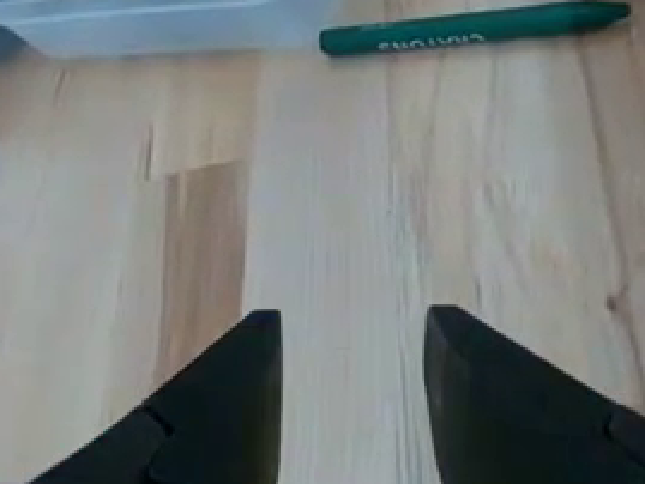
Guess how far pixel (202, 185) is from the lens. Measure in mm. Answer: about 242 mm
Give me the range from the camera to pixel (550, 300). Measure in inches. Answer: about 7 in
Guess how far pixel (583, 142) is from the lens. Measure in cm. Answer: about 20 cm
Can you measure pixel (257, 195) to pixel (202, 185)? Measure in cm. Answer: about 2 cm
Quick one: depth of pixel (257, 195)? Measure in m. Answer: about 0.23 m
